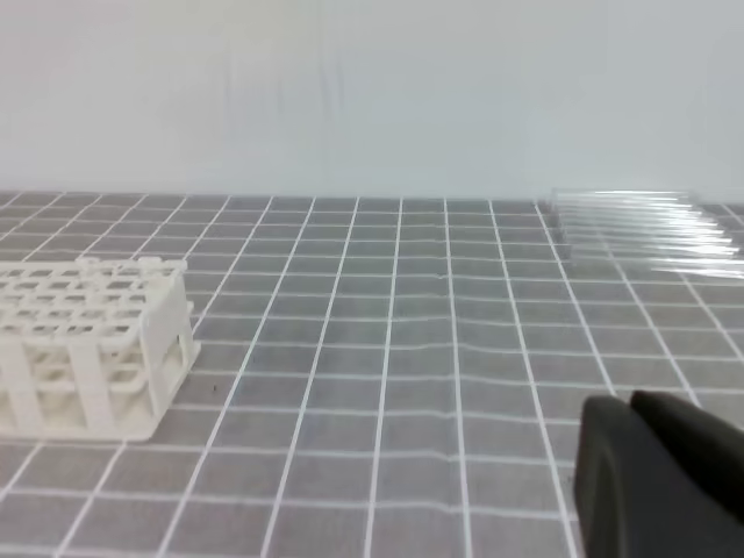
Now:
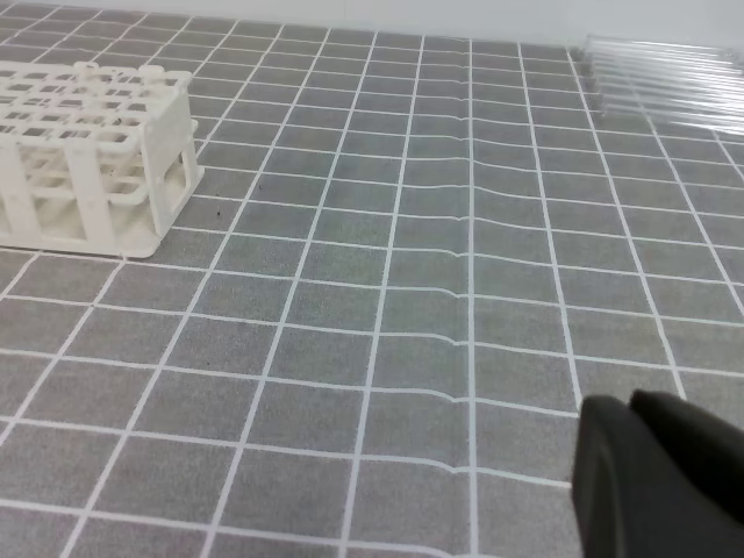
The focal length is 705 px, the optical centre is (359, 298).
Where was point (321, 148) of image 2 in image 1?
[311, 315]
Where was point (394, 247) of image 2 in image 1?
[385, 411]
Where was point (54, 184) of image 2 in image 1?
[55, 376]
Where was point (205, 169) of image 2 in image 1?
[201, 344]
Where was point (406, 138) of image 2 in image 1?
[391, 300]
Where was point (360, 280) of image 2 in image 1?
[354, 448]
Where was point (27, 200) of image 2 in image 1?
[32, 395]
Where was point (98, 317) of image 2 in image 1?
[99, 506]
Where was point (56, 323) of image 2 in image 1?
[57, 516]
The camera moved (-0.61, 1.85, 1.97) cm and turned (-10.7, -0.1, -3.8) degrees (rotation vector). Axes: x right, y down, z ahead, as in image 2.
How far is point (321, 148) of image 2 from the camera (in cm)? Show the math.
Match in image 1: (311, 315)
Lens distortion: small
Corrected for the turn = (311, 315) rotated by (10.7, 0.1, 3.8) degrees = (315, 179)
Parallax in y = 179 - 148 = 31 px
Pixels from centre = 179 - 298 = -119 px
Depth = (focal length * move down - pixels from centre * move ahead) / parallax = (705 * 1.85 - (-119) * 1.97) / 31 = (1304.25 - (-234.43)) / 31 = 1538.68 / 31 = 49.6 cm
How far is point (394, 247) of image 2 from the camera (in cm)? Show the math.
Match in image 1: (385, 411)
Lens distortion: small
Corrected for the turn = (385, 411) rotated by (10.7, 0.1, 3.8) degrees = (383, 280)
Parallax in y = 280 - 247 = 33 px
Pixels from centre = 280 - 298 = -18 px
Depth = (focal length * move down - pixels from centre * move ahead) / parallax = (705 * 1.85 - (-18) * 1.97) / 33 = (1304.25 - (-35.46)) / 33 = 1339.71 / 33 = 40.6 cm
